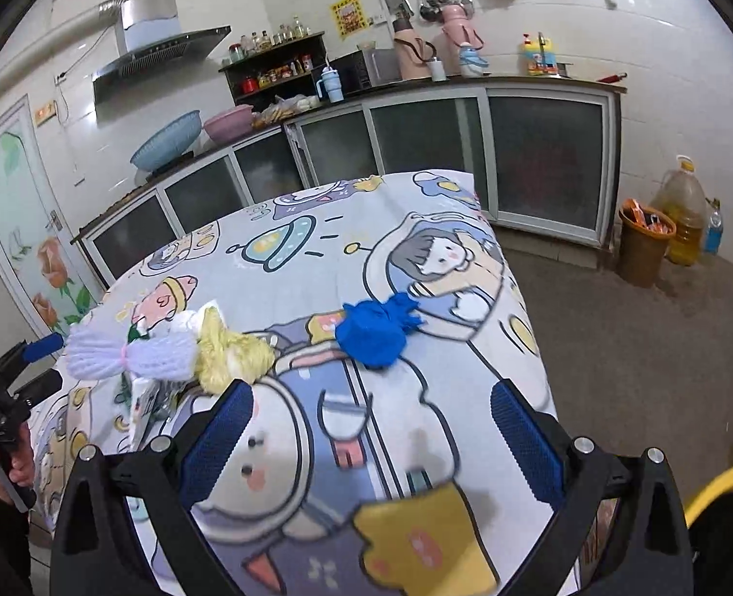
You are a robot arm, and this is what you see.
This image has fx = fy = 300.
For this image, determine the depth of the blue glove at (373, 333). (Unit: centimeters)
Its depth is about 22.4 cm.
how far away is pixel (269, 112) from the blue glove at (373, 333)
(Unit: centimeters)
Just about 208.6 cm.
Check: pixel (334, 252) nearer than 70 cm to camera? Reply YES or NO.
YES
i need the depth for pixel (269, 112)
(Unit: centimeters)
About 170.0 cm.
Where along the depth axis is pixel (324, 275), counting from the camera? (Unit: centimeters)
Maybe 35.5 cm.
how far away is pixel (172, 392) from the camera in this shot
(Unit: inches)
It's about 9.1 in away.
